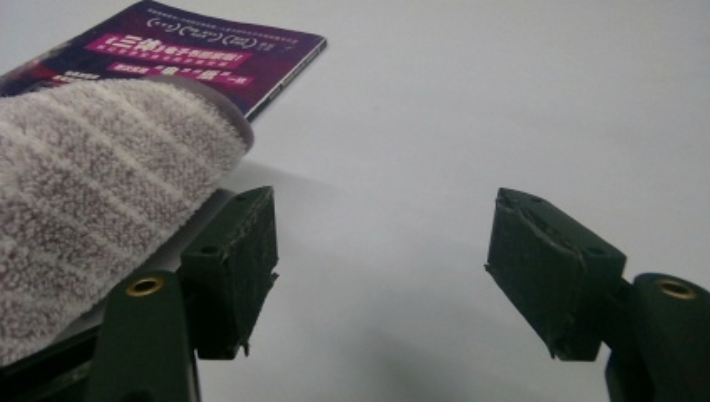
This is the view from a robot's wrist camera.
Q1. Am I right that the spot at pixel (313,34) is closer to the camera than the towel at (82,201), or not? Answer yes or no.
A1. no

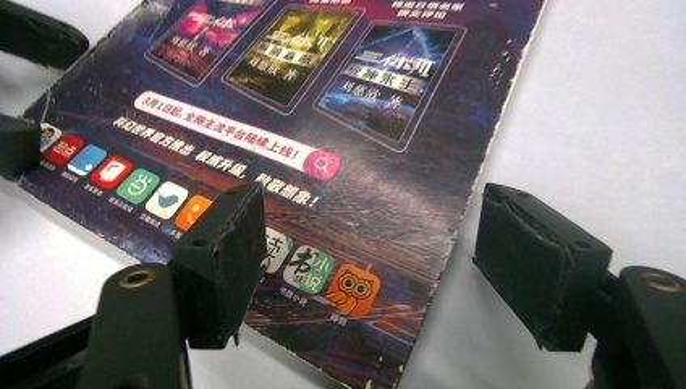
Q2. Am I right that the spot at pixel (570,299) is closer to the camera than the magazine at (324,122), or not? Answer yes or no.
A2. yes

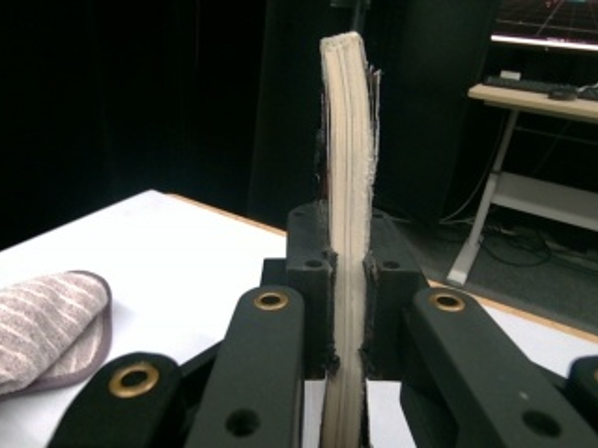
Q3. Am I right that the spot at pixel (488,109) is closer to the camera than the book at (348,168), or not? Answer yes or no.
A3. no

